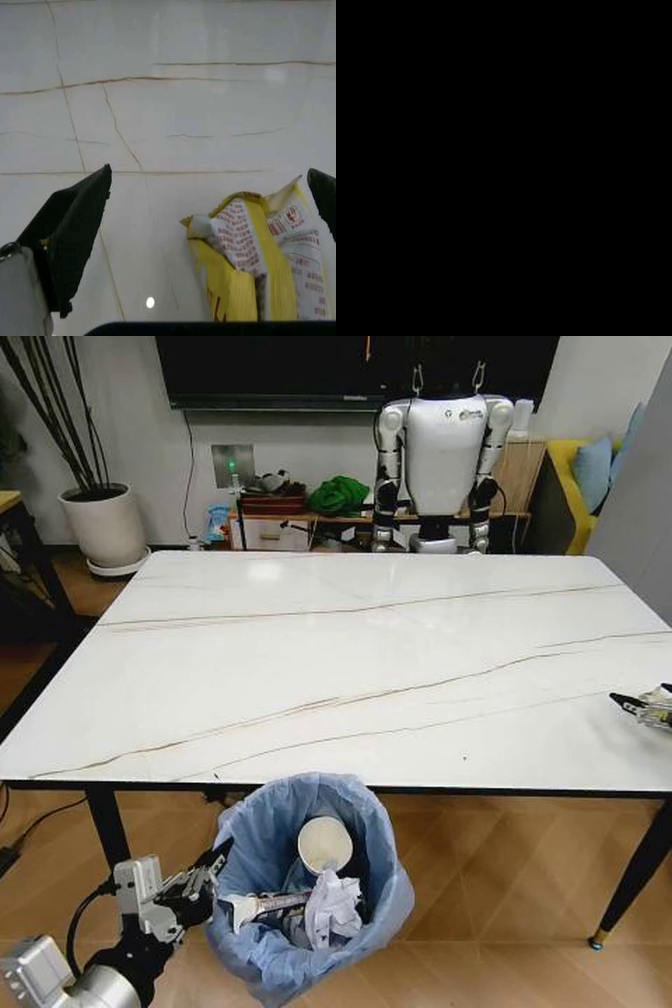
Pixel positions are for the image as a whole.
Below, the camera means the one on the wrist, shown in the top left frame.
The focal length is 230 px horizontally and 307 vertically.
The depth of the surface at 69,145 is 0.222 metres.
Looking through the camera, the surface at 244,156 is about 0.194 metres away.
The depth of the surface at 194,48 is 0.317 metres.
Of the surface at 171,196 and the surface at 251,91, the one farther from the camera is the surface at 251,91.
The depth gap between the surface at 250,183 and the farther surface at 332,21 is 0.161 metres.
